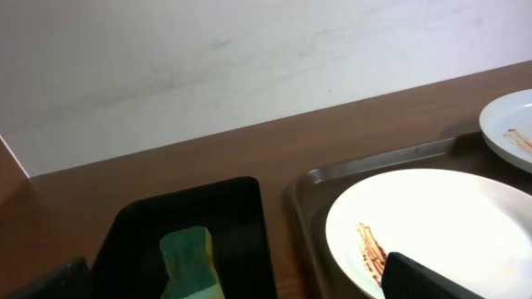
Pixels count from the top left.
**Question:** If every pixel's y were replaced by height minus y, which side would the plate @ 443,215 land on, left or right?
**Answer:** right

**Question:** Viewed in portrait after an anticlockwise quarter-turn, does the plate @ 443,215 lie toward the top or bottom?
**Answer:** top

